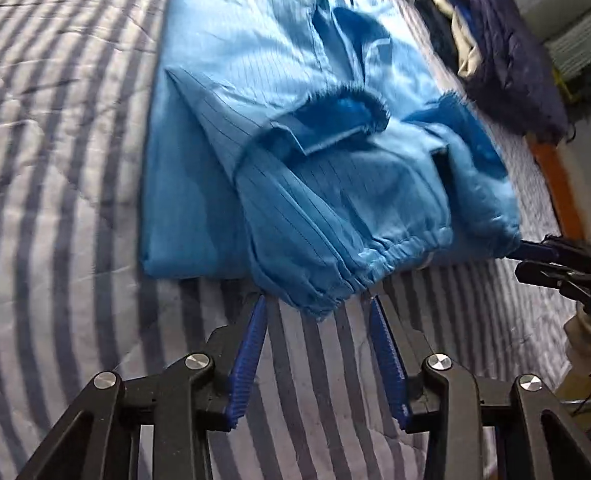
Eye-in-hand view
farther from camera: the dark jacket at column 504, row 48 or the blue garment at column 293, row 114? -> The dark jacket.
is the spot at pixel column 347, row 287 nearer to camera compared to the spot at pixel column 150, row 114
(yes/no) -> Yes.
So how much further back is the spot at pixel column 535, row 47 than the spot at pixel column 178, row 211, then? -> 23.8 cm.
Of the spot at pixel column 166, row 352 and the spot at pixel column 364, row 443, is the latter farther from the camera? (yes/no) -> Yes.
Report the depth value at the spot at pixel column 53, row 245. -> 11.8 cm.
What's the as-the-crow-flies distance from the blue garment at column 293, row 114 to the dark jacket at column 504, row 48? -> 45.9 cm.
